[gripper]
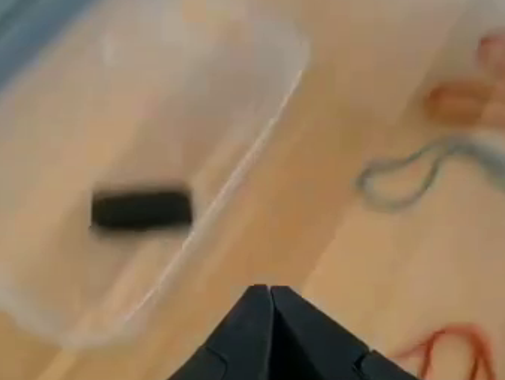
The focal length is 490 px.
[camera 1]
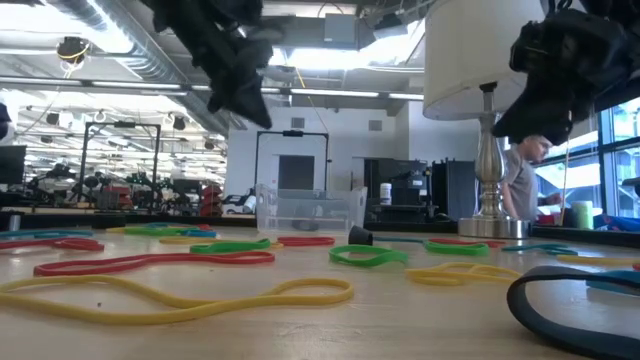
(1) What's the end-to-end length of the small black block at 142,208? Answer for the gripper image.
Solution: 60 mm or so.
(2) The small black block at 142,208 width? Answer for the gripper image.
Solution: Close to 27 mm.
